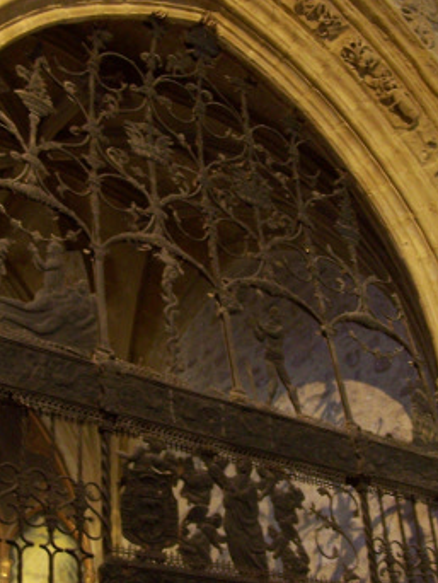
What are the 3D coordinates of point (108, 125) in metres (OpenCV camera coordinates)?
(-0.90, -1.34, 7.76)

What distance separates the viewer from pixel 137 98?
7.36m

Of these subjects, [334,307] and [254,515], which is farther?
[334,307]

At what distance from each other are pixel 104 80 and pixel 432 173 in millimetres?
2423

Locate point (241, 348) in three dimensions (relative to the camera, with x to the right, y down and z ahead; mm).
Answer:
(204, 530, 8786)

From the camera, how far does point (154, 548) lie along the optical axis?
4316 mm

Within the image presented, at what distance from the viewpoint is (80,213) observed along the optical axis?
354 inches

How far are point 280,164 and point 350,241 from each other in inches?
27.9

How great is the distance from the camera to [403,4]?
288 inches

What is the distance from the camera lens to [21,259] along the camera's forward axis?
9497mm

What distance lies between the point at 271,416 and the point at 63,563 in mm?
5485

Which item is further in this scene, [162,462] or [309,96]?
[309,96]

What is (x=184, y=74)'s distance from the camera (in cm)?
641

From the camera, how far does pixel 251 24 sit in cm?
664

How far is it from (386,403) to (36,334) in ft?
12.3

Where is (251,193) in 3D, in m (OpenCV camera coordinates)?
(0.20, -0.62, 6.07)

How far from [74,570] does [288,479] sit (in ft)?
16.4

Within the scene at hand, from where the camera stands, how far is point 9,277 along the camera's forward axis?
31.7ft

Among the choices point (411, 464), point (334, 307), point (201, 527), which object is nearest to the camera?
point (201, 527)

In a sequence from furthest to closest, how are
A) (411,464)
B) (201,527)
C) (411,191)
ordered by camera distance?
1. (411,191)
2. (411,464)
3. (201,527)

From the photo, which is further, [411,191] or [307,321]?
[307,321]

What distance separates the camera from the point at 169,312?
4.95 m

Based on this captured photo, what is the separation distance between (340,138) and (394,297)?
1192mm
